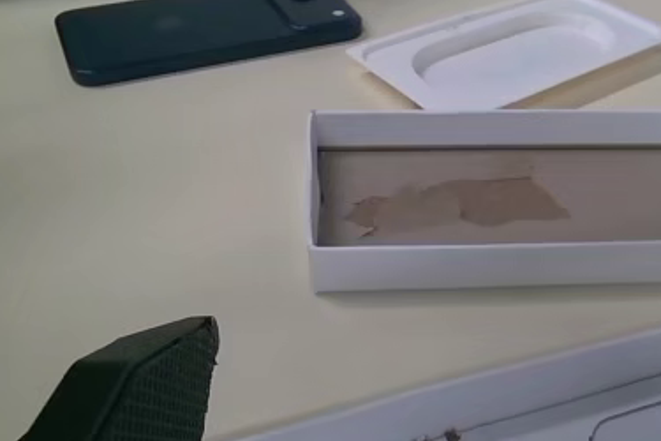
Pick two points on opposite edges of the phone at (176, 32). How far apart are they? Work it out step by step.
True size ≈ 15.5 cm
Edges: (63, 51), (348, 4)
Size in pixels = √((348 - 63)² + (51 - 4)²) = 289 px
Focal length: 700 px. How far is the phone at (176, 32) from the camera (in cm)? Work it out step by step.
Distance = focal length × true size / size in pixels = 700 × 15.5 / 289 = 37.5 cm
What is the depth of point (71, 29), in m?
0.370
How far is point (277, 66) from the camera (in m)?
0.370
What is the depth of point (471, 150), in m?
0.311
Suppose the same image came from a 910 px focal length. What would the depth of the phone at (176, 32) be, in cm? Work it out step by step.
Distance = focal length × true size / size in pixels = 910 × 15.5 / 289 = 48.8 cm
